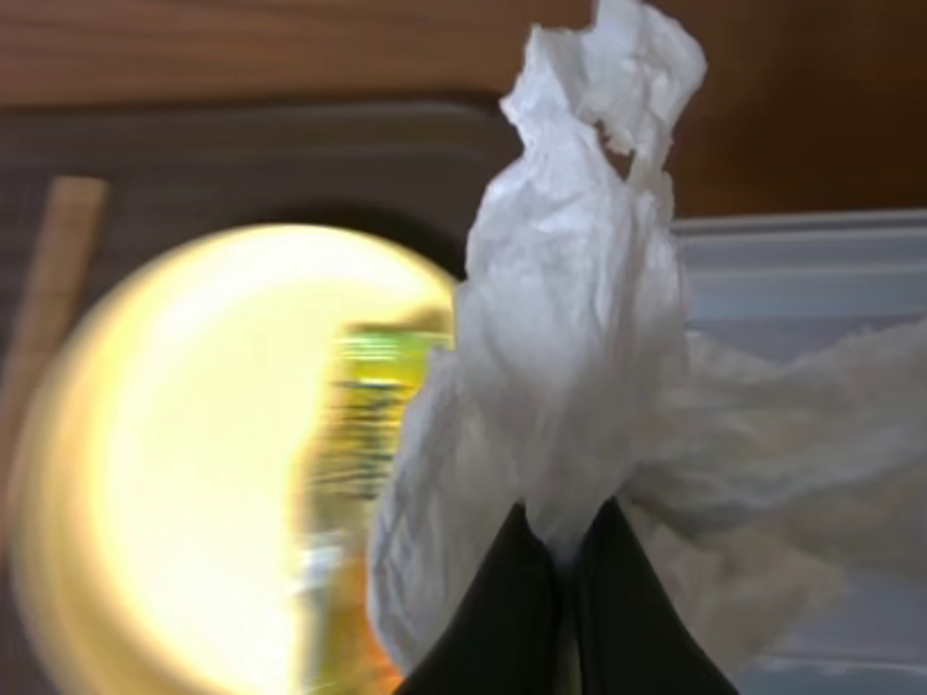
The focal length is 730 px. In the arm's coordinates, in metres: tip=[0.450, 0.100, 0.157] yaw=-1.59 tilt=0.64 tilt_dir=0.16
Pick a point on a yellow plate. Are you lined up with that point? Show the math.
Yellow plate: pixel (174, 423)
Going straight down, the gripper lands at: (612, 479)
Error right in the image ~ -0.162 m
Error up in the image ~ 0.017 m
Image right, in the arm's axes = (cos(yaw), sin(yaw)) = (cos(-1.59), sin(-1.59)) = (-0.019, -1.000)
Image up, in the arm's axes = (-sin(yaw), cos(yaw)) = (1.000, -0.019)
Move = error right * image right + error up * image up = -0.162 * (-0.019, -1.000) + 0.017 * (1.000, -0.019) = (0.020, 0.162) m
Target = tip + move = (0.450, 0.100) + (0.020, 0.162) = (0.470, 0.262) m
Length of the move = sqrt(0.020**2 + 0.162**2) = 0.163 m
Lined up (within 0.02 m)? 0.163 >= 0.02, so no
